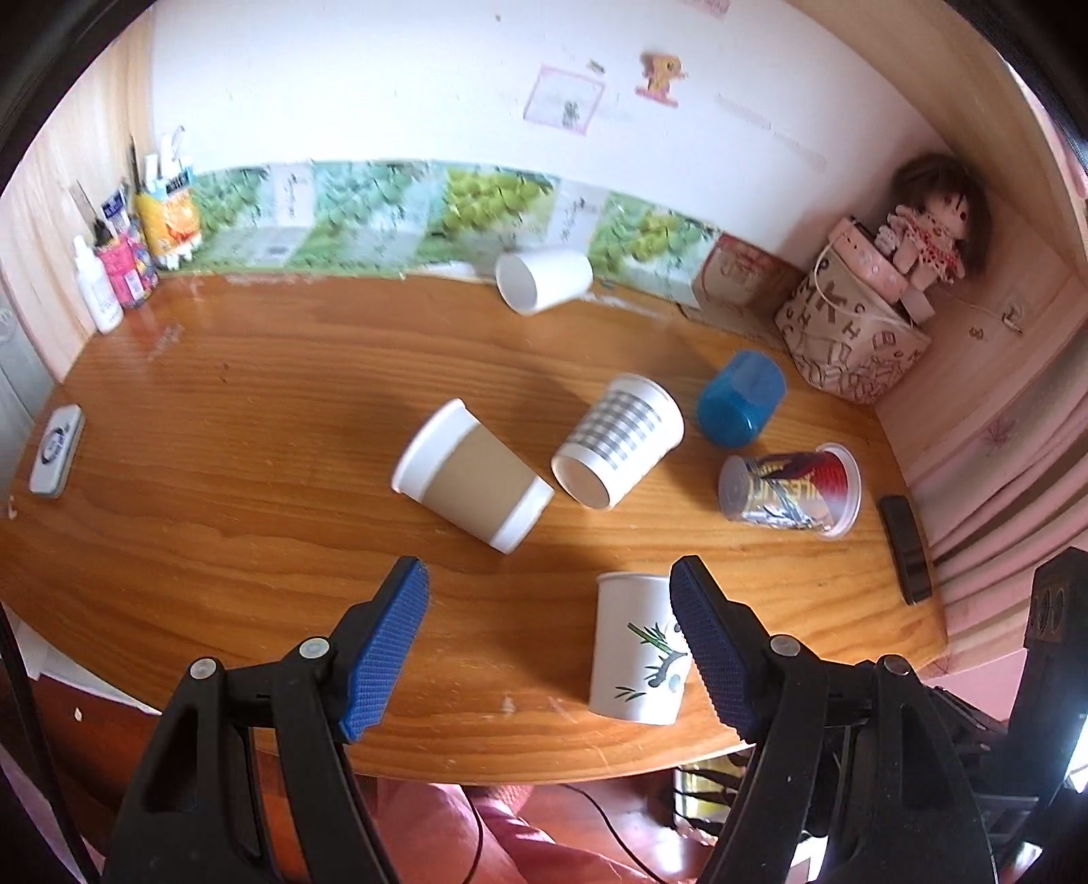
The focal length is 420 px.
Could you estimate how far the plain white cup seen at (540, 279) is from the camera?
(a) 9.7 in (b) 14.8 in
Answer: b
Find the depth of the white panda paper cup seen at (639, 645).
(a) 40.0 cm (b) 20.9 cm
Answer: b
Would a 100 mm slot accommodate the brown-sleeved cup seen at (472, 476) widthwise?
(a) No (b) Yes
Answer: b
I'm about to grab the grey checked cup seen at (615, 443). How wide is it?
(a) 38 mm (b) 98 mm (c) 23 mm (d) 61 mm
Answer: d
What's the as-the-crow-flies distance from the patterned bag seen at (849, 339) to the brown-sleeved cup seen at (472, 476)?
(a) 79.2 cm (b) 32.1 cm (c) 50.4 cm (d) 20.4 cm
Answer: c
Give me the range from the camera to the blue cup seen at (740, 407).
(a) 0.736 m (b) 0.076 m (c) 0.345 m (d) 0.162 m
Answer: c
